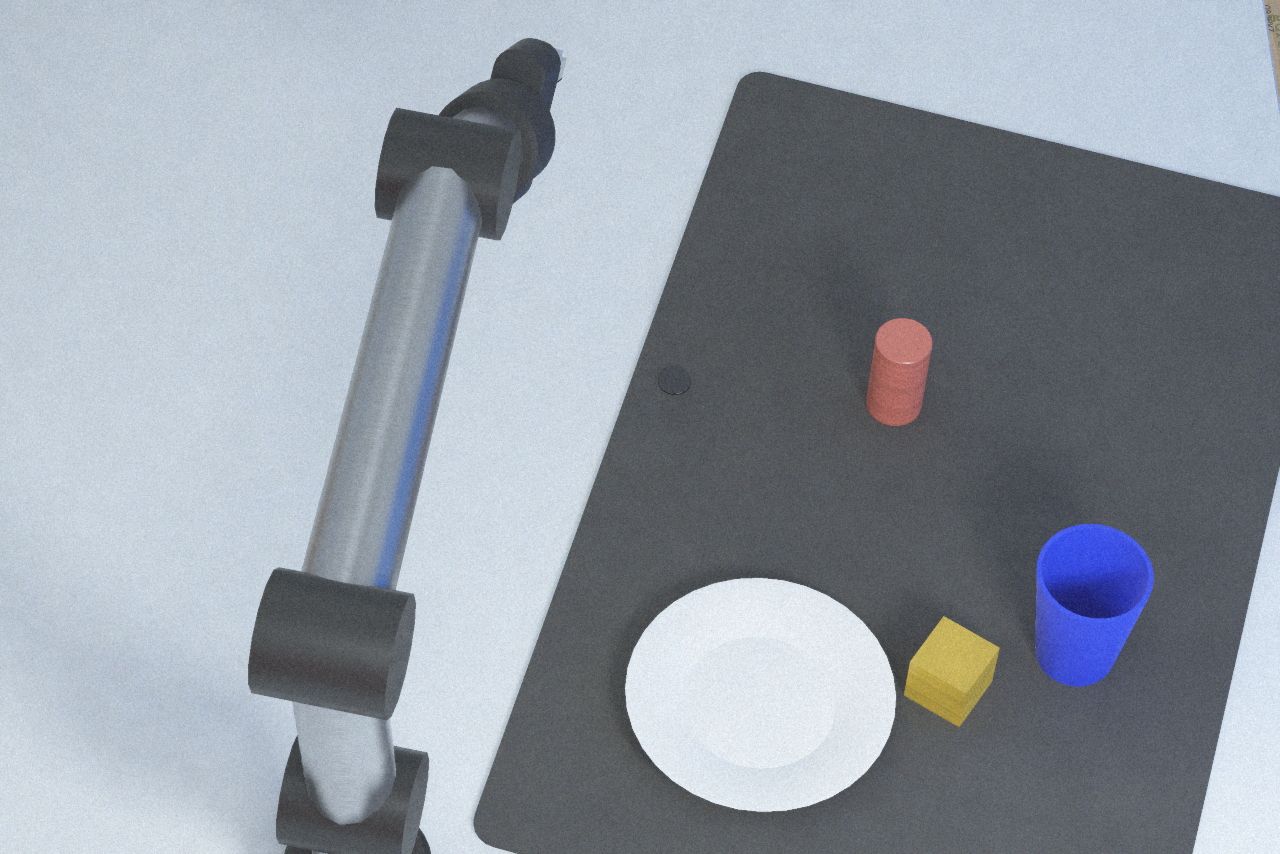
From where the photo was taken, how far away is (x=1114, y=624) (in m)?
2.233

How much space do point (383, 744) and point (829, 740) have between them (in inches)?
14.49

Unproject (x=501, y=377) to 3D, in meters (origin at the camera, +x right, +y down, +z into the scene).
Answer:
(-0.094, -0.034, 2.440)

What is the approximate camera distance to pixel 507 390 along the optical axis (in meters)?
2.434

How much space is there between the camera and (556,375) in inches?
96.15

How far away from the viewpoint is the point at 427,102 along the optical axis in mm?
2577

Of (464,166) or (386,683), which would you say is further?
(464,166)

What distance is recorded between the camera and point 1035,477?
2.404 m

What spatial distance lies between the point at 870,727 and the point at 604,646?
182mm

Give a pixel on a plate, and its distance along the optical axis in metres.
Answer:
(760, 694), 2.295 metres

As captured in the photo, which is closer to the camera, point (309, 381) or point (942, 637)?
point (942, 637)

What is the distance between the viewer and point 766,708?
228.9cm

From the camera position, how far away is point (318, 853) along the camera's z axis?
7.027 ft

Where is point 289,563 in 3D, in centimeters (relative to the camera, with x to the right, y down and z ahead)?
(-23.0, 9.0, 234.8)

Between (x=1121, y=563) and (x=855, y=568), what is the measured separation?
182 mm

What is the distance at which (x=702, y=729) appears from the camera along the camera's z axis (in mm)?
2279

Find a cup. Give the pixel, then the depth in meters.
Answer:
[1088,601], 2.321 meters

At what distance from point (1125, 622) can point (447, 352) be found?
1.557 ft

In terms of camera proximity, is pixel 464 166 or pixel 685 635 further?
pixel 685 635
